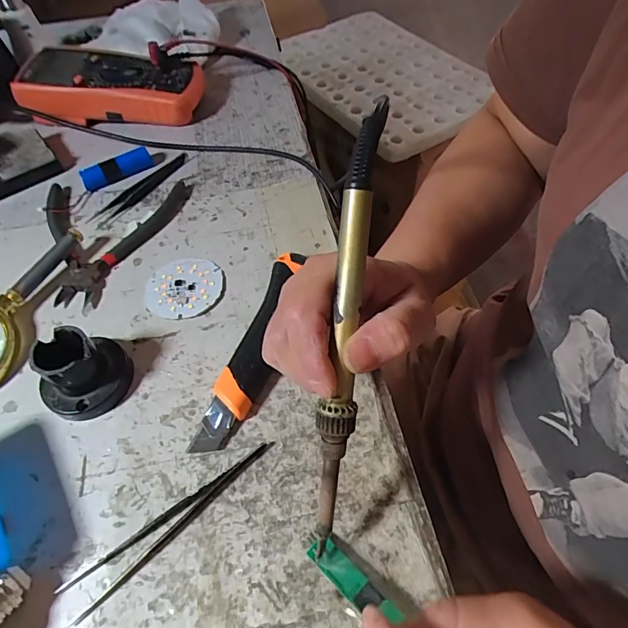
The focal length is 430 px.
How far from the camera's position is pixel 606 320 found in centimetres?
20.4

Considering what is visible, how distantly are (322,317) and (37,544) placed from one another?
21.4 centimetres

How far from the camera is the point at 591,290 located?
20.9cm

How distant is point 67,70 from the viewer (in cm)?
46.0

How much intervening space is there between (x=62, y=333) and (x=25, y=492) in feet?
0.321

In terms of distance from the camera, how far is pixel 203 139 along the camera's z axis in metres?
0.460

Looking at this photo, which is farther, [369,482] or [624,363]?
[369,482]

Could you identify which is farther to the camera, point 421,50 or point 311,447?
point 421,50

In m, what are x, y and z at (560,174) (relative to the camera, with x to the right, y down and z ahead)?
(0.136, -0.077, 0.239)

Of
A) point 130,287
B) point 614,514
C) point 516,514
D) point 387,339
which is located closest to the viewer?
point 387,339

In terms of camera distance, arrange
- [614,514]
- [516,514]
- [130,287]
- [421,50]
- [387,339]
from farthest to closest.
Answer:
1. [421,50]
2. [130,287]
3. [516,514]
4. [614,514]
5. [387,339]

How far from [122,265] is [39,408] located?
0.128m

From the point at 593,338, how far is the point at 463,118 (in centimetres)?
90.0

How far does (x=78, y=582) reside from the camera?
9.25 inches

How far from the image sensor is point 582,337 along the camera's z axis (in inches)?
8.64

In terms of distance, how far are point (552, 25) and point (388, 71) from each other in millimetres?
945

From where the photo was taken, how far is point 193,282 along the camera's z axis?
346mm

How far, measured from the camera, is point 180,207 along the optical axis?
40.2 cm

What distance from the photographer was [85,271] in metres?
0.350

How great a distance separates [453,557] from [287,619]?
0.800 ft

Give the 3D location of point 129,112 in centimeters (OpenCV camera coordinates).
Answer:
(-19.5, -21.3, 46.0)

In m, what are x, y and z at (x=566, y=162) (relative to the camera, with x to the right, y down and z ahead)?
(0.138, -0.083, 0.237)

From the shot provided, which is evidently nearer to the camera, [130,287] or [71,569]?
[71,569]
